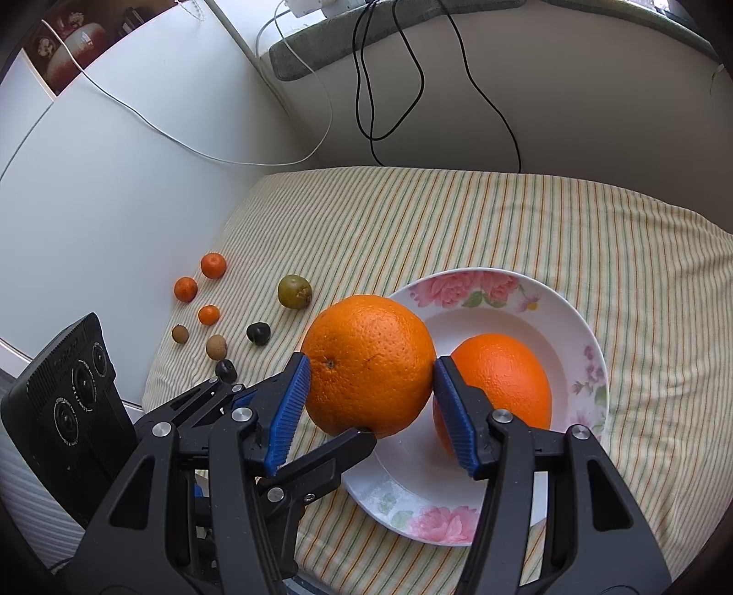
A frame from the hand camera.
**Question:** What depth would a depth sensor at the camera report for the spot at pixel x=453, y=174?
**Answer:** 27.7cm

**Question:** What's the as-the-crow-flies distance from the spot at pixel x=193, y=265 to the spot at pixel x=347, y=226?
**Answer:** 29.1cm

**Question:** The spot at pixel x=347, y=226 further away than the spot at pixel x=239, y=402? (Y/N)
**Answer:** Y

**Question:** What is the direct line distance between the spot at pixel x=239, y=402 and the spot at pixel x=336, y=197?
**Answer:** 26.5cm

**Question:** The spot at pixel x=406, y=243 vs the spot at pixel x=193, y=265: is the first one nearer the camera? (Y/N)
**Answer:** Y

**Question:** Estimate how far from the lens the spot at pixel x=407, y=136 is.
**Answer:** 40.8cm

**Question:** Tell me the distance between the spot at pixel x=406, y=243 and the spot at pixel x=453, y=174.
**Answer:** 10.1cm

